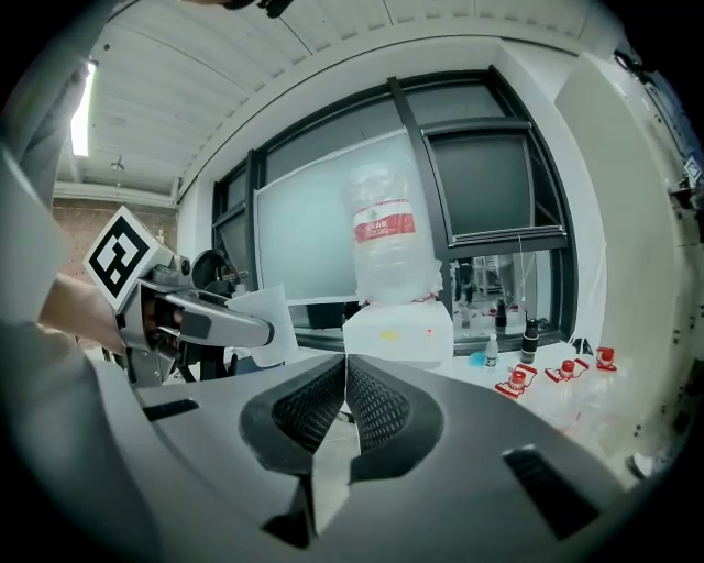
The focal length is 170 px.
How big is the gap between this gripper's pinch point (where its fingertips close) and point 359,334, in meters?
0.364

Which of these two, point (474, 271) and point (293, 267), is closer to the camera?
point (474, 271)

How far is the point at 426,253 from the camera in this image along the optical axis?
445 millimetres

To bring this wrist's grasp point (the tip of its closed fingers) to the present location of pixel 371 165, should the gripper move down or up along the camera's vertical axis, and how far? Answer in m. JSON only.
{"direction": "up", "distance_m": 0.388}

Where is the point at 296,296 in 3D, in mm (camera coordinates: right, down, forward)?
(-490, 167, 1469)

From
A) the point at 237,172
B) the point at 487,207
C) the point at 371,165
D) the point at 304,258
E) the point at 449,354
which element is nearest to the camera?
the point at 449,354

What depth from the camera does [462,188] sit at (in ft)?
3.004

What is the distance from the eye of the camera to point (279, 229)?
149.2cm

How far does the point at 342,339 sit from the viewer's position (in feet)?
4.629

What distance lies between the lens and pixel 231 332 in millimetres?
117

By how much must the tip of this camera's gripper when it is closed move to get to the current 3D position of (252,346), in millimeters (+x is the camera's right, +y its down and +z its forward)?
(-80, 9, 24)

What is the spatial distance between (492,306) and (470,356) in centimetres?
50.8

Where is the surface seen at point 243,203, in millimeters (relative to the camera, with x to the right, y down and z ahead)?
(-1210, -841, 1613)

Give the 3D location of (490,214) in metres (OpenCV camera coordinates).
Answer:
(0.918, -0.415, 0.868)

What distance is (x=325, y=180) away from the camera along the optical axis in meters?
1.264

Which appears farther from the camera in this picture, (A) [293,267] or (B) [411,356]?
(A) [293,267]

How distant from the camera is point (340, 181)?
121.0 centimetres

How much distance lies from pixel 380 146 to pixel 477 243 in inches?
38.56

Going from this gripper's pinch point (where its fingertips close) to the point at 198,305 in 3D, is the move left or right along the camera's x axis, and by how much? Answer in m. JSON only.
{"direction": "left", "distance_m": 0.111}

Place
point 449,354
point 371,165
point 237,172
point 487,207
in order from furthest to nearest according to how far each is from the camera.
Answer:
point 237,172, point 487,207, point 371,165, point 449,354

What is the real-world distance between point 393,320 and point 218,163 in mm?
2699

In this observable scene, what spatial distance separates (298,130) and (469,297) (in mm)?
2265

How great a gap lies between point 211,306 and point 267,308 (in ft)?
0.165

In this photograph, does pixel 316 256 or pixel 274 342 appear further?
pixel 316 256

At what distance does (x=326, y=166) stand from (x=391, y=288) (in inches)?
50.76

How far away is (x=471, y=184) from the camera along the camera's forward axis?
34.99 inches

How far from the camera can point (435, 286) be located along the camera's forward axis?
491 mm
